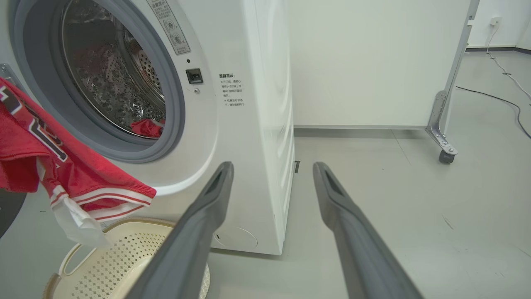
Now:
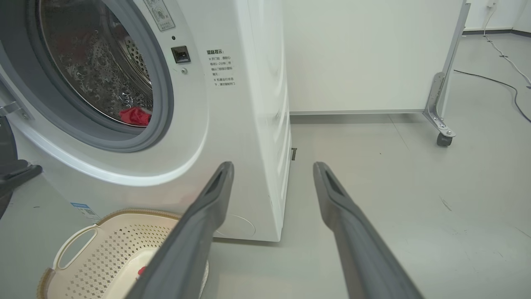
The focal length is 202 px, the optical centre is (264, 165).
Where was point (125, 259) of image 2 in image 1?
[128, 267]
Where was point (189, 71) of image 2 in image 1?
[201, 91]
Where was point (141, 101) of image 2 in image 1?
[151, 111]
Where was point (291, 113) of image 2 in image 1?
[295, 126]
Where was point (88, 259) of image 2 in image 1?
[92, 266]
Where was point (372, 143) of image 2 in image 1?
[375, 158]
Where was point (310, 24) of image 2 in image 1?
[316, 43]
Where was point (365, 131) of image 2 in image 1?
[368, 146]
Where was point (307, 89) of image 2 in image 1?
[311, 104]
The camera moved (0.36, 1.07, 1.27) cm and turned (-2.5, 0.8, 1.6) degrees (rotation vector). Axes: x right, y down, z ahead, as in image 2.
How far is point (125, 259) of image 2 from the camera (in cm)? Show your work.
In image 1: (128, 267)
Lens distortion: small
Corrected for the turn = (128, 267) rotated by (2.5, -0.8, -1.6) degrees = (130, 261)
Shift in x = 130 - 125 = 5 px, too small to triangulate
Estimated depth ≈ 50.1 cm
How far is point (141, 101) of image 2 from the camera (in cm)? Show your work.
In image 1: (151, 111)
Lens distortion: small
Corrected for the turn = (151, 111) rotated by (2.5, -0.8, -1.6) degrees = (144, 104)
Shift in x = 144 - 141 = 3 px, too small to triangulate
Estimated depth ≈ 63.8 cm
